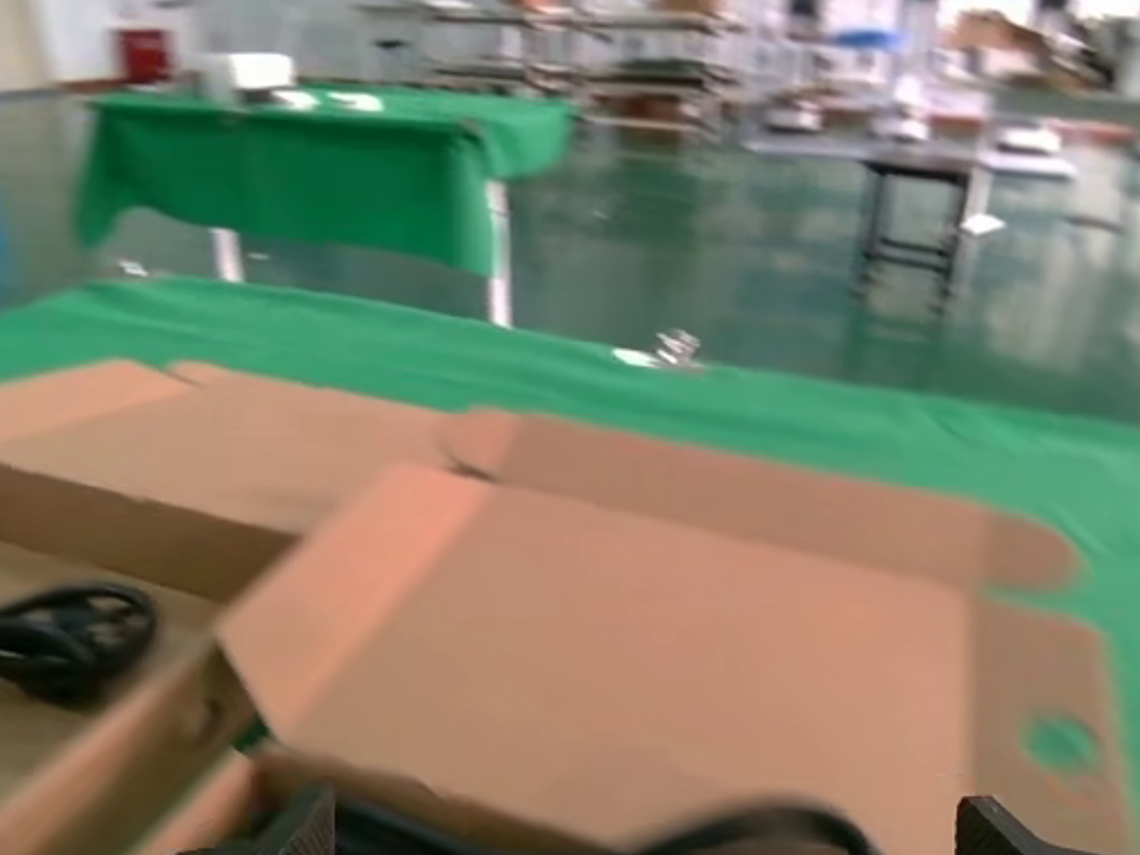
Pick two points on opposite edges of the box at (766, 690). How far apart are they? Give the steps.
Physical span ≈ 31.8 cm
Edge pixels: (232, 661), (1110, 709)
Span in pixels = sqrt((1110 - 232)^2 + (709 - 661)^2) = 879 px
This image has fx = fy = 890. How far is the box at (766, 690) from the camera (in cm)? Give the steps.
Distance from the camera = focal length * physical span / span in pixels = 890 * 31.8 / 879 = 32.2 cm
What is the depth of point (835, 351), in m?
2.643
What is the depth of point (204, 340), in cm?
78.0
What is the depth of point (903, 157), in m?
2.996
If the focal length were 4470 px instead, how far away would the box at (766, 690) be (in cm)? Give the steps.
Distance from the camera = focal length * physical span / span in pixels = 4470 * 31.8 / 879 = 161.7 cm
